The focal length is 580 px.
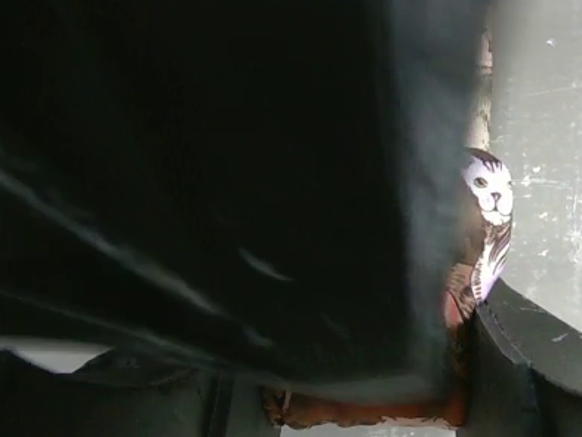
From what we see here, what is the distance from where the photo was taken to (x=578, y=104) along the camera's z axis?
0.445ft

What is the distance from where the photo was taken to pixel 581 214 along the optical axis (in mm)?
141

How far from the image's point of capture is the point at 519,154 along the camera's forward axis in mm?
140

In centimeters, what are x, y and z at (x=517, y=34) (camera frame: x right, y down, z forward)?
(5.6, -4.5, 13.4)

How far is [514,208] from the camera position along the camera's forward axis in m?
0.142

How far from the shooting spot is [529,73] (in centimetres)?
13.6

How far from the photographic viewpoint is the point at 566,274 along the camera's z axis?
144mm

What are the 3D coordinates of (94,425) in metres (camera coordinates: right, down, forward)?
(-0.011, 0.011, 0.034)

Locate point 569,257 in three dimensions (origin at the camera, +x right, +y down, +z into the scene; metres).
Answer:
(0.072, 0.010, 0.143)

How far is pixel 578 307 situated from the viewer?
0.477ft

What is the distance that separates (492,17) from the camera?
0.441 feet

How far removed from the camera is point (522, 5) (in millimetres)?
133
